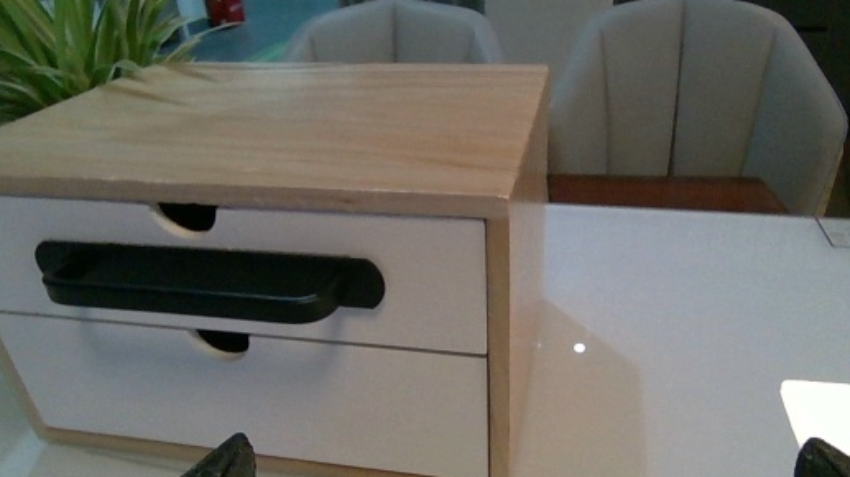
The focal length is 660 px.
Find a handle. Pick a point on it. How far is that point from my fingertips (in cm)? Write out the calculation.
Where the fingertips would meet: at (520, 459), depth ~ 10.0 cm
Handle: at (222, 283), depth ~ 33.5 cm
Ahead = object depth - fingertip depth = 33.5 - 10.0 = 23.5 cm
Right of the fingertips ~ -13.4 cm
Down from the fingertips ~ -3.7 cm
Straight-line distance = sqrt(ahead**2 + right**2 + down**2) = sqrt(23.5**2 + (-13.4)**2 + (-3.7)**2) = 27.3 cm
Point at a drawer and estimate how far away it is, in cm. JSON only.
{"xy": [390, 410], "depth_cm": 39.1}
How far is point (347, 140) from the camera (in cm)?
37.7
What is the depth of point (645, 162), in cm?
123.0
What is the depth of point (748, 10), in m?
1.13
